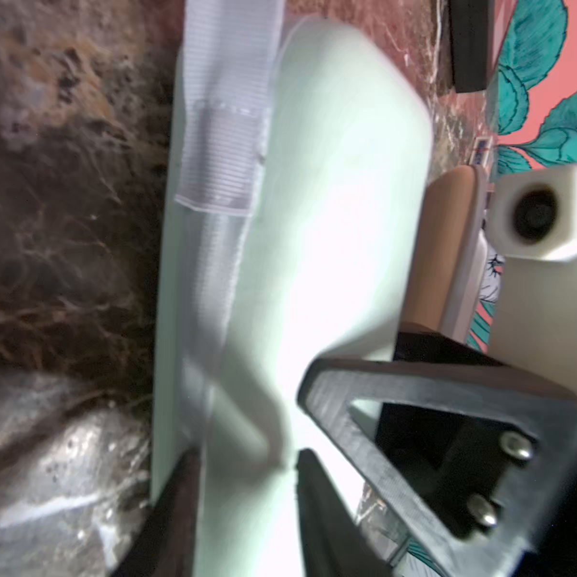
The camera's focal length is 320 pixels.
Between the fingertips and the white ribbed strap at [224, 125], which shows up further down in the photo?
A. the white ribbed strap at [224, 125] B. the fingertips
B.
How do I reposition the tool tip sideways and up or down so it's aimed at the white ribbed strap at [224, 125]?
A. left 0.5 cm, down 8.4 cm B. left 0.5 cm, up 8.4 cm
B.
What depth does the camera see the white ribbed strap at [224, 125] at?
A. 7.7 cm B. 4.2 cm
A.
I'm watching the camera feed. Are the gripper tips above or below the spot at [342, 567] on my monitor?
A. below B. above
B.
